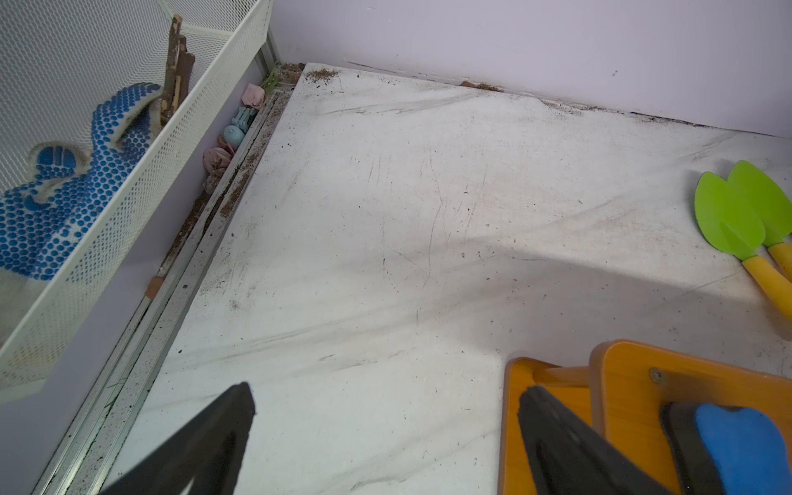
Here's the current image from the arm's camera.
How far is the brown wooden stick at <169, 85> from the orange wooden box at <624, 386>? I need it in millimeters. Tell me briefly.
Approximately 372mm.

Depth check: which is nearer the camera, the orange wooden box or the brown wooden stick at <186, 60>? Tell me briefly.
The orange wooden box, I think.

